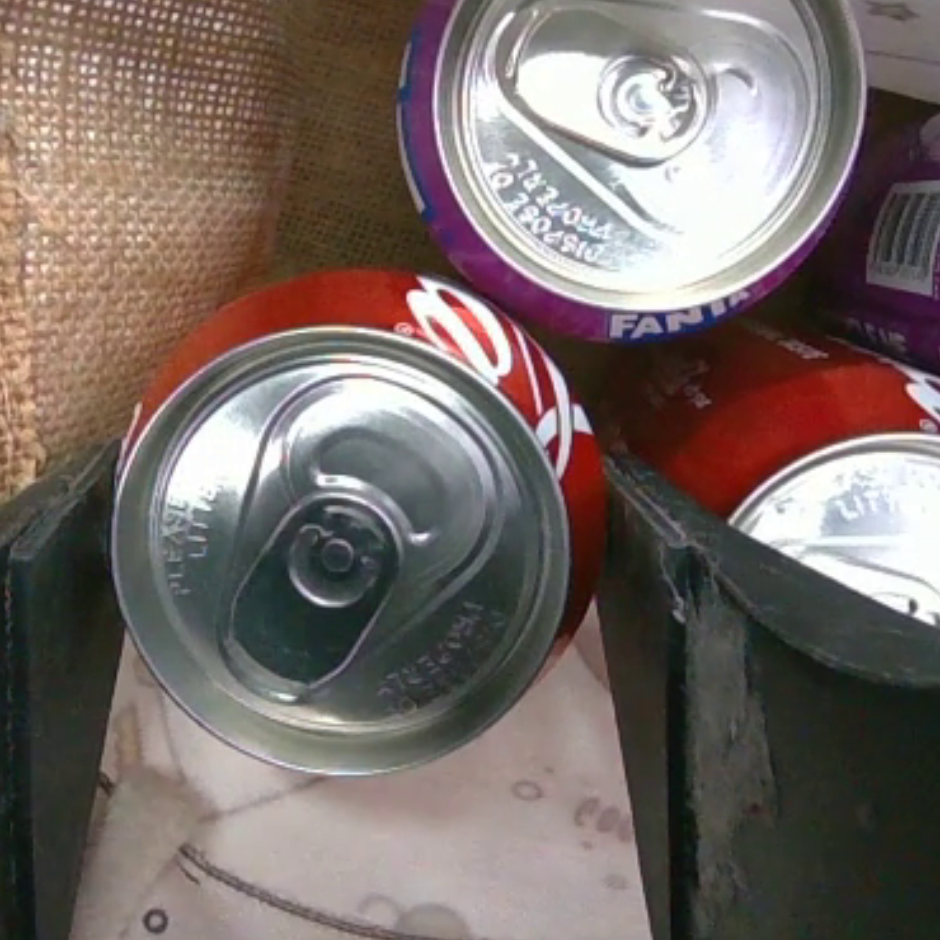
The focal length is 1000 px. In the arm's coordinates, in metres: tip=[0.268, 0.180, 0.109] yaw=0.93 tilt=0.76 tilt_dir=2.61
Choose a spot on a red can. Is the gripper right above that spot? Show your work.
Red can: pixel (341, 532)
Where the gripper would land: (389, 458)
Error right in the picture ≈ -0.001 m
Error up in the picture ≈ 0.000 m
Picture right, in the arm's axes = (cos(yaw), sin(yaw)) = (cos(0.93), sin(0.93)) = (0.598, 0.802)
Picture up, in the arm's axes = (-sin(yaw), cos(yaw)) = (-0.802, 0.598)
Move = error right × picture right + error up × picture up = -0.001 × (0.598, 0.802) + 0.000 × (-0.802, 0.598) = (-0.001, -0.001) m
Goal = tip + move = (0.268, 0.180) + (-0.001, -0.001) = (0.267, 0.179) m
Length of the move = √((-0.001)² + (-0.001)²) = 0.001 m
Lined up (within 0.02 m)? 0.001 < 0.02, so yes
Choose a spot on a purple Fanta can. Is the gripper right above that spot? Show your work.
Purple Fanta can: pixel (633, 87)
Where the gripper would land: (389, 458)
Error right in the picture ≈ 0.033 m
Error up in the picture ≈ 0.053 m
Picture right, in the arm's axes = (cos(yaw), sin(yaw)) = (cos(0.93), sin(0.93)) = (0.598, 0.802)
Picture up, in the arm's axes = (-sin(yaw), cos(yaw)) = (-0.802, 0.598)
Move = error right × picture right + error up × picture up = 0.033 × (0.598, 0.802) + 0.053 × (-0.802, 0.598) = (-0.023, 0.058) m
Goal = tip + move = (0.268, 0.180) + (-0.023, 0.058) = (0.245, 0.238) m
Length of the move = √((-0.023)² + 0.058²) = 0.062 m
Lined up (within 0.02 m)? 0.062 ≥ 0.02, so no
